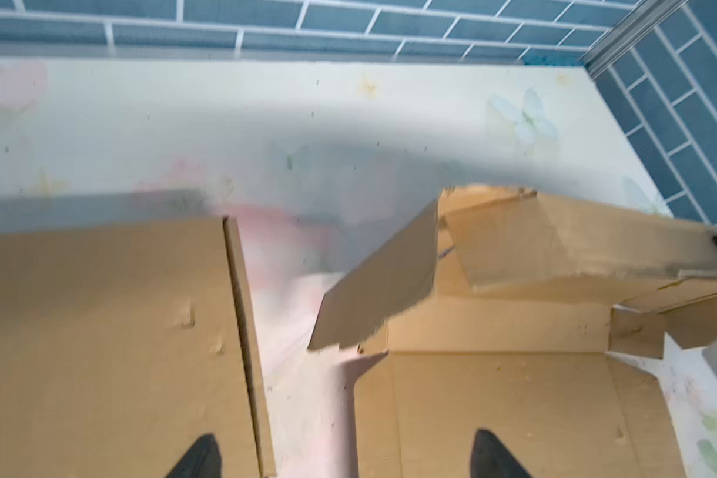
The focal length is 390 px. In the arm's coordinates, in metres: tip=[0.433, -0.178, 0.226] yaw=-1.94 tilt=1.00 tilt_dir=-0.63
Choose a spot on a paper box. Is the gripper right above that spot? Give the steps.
Paper box: at (525, 385)
Where the gripper would land: (220, 449)
Error right in the picture ≈ 0.276 m
Error up in the picture ≈ 0.046 m
Picture right, in the arm's axes = (cos(yaw), sin(yaw)) = (cos(-1.94), sin(-1.94)) = (-0.361, -0.933)
Picture up, in the arm's axes = (-sin(yaw), cos(yaw)) = (0.933, -0.361)
Move = error right × picture right + error up × picture up = 0.276 × (-0.361, -0.933) + 0.046 × (0.933, -0.361) = (-0.057, -0.274) m
New position = tip + move = (0.433, -0.178) + (-0.057, -0.274) = (0.376, -0.452) m
Length of the move = √((-0.057)² + (-0.274)²) = 0.280 m
Lined up (within 0.02 m)? 0.280 ≥ 0.02, so no
